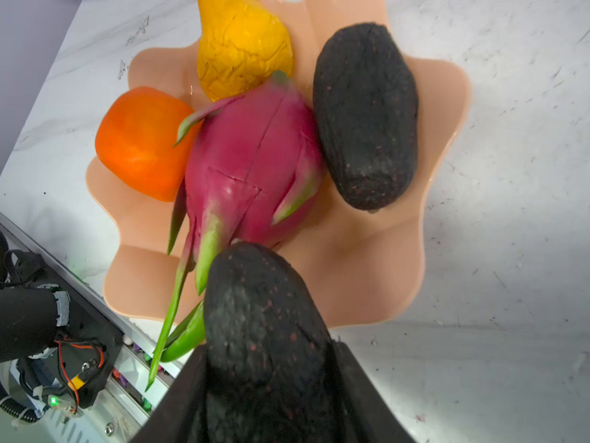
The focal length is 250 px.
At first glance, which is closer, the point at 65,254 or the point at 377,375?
the point at 377,375

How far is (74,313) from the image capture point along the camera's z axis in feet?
0.777

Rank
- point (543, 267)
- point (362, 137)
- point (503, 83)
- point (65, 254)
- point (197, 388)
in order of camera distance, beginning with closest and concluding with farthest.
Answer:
point (197, 388) → point (362, 137) → point (543, 267) → point (503, 83) → point (65, 254)

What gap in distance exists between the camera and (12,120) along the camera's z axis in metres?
0.369

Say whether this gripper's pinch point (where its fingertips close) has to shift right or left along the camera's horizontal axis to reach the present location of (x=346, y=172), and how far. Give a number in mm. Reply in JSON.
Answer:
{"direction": "right", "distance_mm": 36}

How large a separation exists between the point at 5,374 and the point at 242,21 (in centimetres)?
43.0

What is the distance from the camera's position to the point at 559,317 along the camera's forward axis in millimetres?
158

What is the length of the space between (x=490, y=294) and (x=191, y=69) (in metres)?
0.270

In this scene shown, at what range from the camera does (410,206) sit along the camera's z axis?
136 millimetres

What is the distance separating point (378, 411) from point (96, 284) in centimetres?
29.7

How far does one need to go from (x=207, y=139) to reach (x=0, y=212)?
434 mm

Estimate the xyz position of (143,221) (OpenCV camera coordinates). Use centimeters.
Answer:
(-12.0, 0.0, 18.4)

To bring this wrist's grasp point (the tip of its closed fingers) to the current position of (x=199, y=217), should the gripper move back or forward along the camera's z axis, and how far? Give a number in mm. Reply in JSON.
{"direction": "forward", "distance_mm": 34}

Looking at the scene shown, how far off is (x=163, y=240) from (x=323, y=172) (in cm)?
13.4

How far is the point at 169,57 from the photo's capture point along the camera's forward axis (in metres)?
0.199

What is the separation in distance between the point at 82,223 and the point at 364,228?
315mm

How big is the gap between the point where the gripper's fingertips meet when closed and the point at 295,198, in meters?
0.071

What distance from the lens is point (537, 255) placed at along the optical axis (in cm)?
16.5

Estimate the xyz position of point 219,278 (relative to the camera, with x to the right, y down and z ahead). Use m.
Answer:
(-0.027, 0.019, 0.087)

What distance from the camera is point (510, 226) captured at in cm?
17.0

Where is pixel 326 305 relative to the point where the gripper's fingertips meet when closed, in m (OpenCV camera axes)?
(0.028, -0.004, 0.046)

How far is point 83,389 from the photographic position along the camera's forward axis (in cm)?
21.6

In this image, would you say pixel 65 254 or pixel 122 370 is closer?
pixel 122 370

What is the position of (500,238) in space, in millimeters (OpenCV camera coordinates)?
(126, 9, 170)

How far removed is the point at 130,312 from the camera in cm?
15.3

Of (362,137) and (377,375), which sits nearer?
(362,137)

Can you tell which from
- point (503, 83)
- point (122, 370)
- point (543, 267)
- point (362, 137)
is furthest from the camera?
point (122, 370)
